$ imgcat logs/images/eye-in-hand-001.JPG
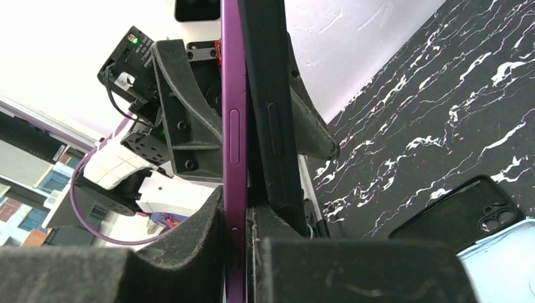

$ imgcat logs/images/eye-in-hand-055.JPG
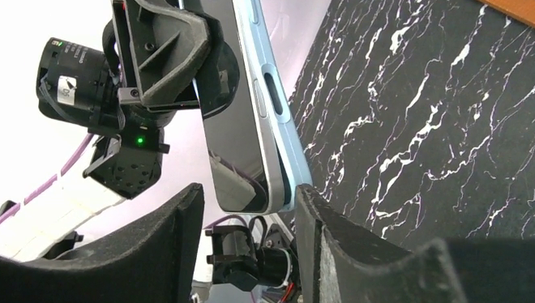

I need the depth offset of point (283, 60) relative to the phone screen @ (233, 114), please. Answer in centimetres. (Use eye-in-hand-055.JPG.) About 60.0 centimetres.
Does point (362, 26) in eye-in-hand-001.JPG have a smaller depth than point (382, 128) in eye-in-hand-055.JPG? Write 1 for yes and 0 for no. 0
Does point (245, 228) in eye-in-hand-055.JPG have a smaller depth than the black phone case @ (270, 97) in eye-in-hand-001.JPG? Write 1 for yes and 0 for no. 0
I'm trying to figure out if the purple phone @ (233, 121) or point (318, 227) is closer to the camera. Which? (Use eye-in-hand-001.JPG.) The purple phone @ (233, 121).
